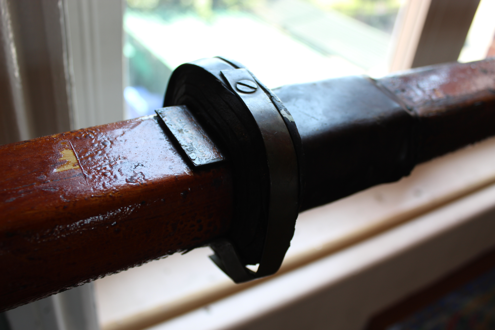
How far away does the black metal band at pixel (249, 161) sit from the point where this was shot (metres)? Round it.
0.20 m
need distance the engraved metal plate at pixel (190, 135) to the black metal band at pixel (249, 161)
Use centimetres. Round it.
3 cm
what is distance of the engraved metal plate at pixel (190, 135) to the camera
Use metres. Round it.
0.21 m
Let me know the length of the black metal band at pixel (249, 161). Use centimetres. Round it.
9 cm
